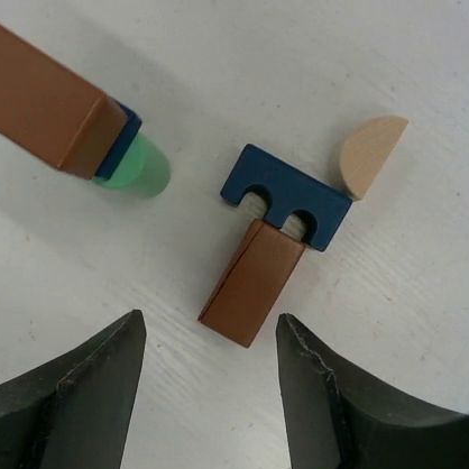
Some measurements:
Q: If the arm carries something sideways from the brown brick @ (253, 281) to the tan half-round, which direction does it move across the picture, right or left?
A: Right
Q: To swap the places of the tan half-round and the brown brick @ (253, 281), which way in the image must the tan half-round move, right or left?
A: Left
